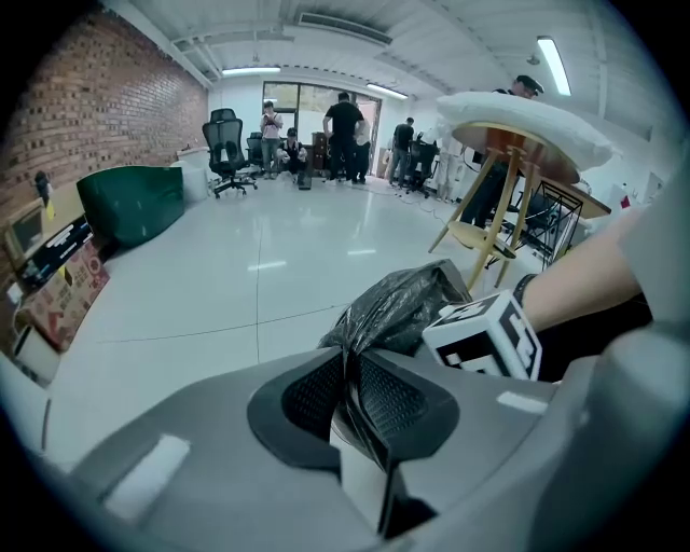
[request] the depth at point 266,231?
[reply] 1.06 metres
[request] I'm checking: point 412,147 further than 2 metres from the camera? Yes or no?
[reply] Yes
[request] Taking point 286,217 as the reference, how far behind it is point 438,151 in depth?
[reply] 1.20 metres
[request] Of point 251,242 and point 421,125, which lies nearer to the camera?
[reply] Point 251,242
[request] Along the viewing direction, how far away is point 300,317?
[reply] 0.55 metres
